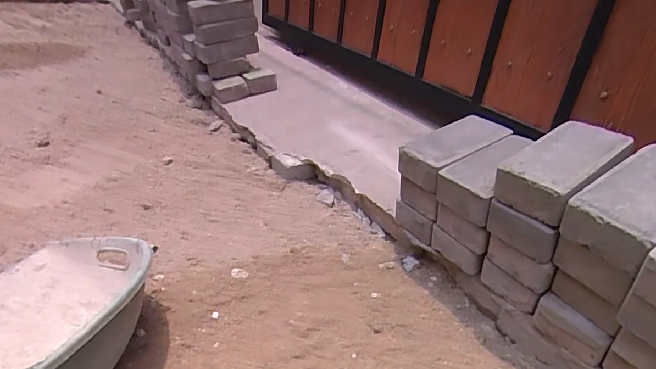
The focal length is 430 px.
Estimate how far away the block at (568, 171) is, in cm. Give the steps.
Edge pixels: (495, 198), (633, 140)
Real size ~ 22.5 cm
Apparent size = sqrt((633 - 495)**2 + (198 - 140)**2) = 150 px
Distance from the camera = focal length * real size / apparent size = 430 * 22.5 / 150 = 64.5 cm
